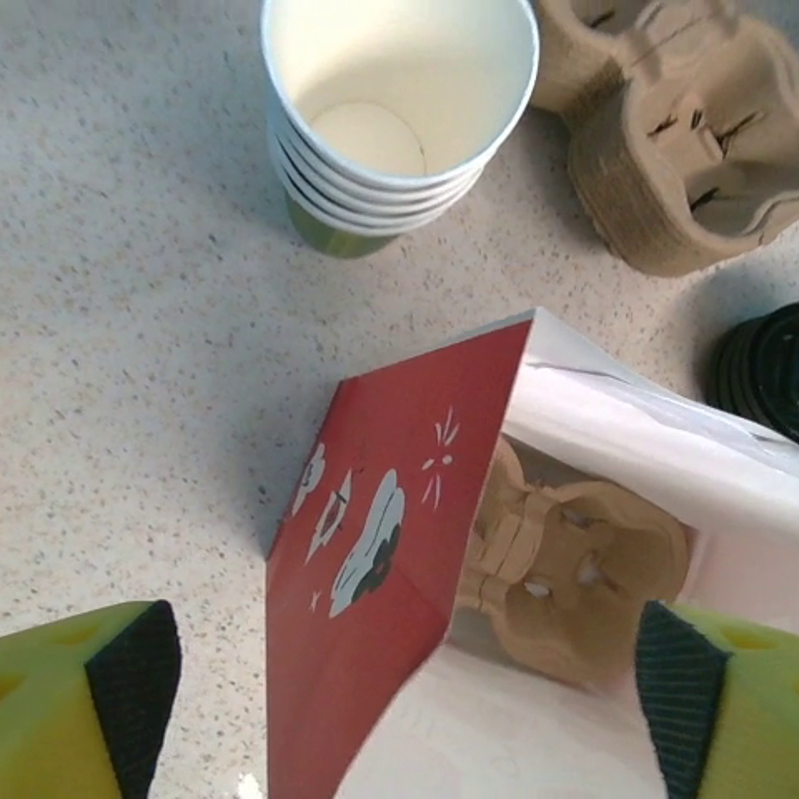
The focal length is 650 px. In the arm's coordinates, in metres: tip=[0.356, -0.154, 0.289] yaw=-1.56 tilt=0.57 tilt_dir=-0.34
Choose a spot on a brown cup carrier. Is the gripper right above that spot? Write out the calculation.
Brown cup carrier: pixel (699, 120)
Going straight down, the gripper lands at: (328, 522)
Gap right in the image ≈ 0.206 m
Gap up in the image ≈ 0.201 m
Image right, in the arm's axes = (cos(yaw), sin(yaw)) = (cos(-1.56), sin(-1.56)) = (0.011, -1.000)
Image up, in the arm's axes = (-sin(yaw), cos(yaw)) = (1.000, 0.011)
Move = gap right · image right + gap up · image up = 0.206 · (0.011, -1.000) + 0.201 · (1.000, 0.011) = (0.203, -0.204) m
Goal = tip + move = (0.356, -0.154) + (0.203, -0.204) = (0.559, -0.358) m
Length of the move = √(0.203² + (-0.204)²) = 0.288 m
Lined up (within 0.02 m)? 0.288 ≥ 0.02, so no
